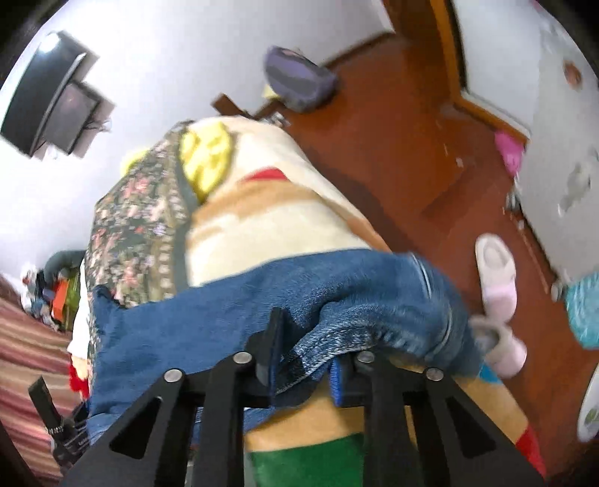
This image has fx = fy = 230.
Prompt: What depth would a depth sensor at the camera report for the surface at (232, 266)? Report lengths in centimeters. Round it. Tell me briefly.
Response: The surface at (232, 266) sits about 20 cm away.

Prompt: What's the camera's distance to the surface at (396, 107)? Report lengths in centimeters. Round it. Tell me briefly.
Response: About 90 cm from the camera.

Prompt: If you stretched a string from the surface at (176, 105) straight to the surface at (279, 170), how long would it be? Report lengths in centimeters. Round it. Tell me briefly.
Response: Looks like 128 cm.

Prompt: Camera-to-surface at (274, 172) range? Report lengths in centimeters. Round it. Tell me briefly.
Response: Estimated at 34 cm.

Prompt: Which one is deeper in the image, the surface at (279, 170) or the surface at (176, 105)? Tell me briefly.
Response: The surface at (176, 105) is more distant.

